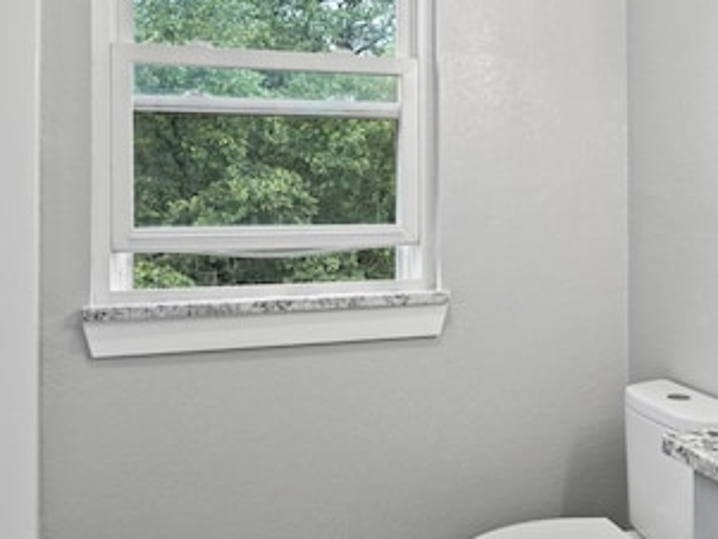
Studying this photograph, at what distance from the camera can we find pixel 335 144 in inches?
88.2

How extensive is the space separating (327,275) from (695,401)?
103 centimetres

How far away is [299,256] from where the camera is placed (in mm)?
2229

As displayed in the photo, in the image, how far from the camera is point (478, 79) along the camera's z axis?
219cm

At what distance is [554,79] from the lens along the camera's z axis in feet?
7.33

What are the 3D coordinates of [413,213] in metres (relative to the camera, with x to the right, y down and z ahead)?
(0.16, -0.16, 2.27)

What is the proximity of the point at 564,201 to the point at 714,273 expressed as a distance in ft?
1.69

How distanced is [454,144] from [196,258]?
0.77 m

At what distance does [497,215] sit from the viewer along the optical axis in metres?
2.23

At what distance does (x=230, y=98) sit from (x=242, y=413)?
0.83 meters

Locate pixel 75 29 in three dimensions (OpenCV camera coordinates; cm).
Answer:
(-68, -59, 200)

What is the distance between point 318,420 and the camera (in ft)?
7.14

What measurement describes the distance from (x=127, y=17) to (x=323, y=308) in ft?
2.99

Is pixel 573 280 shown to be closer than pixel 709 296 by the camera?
No

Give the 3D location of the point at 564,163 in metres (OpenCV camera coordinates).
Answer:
(0.61, -0.32, 2.26)

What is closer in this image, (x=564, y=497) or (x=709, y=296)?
(x=709, y=296)

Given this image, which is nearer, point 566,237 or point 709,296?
point 709,296

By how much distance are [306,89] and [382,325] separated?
692 mm

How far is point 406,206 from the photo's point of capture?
227cm

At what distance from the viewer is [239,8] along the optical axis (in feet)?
7.10

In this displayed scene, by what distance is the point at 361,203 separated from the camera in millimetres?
2265
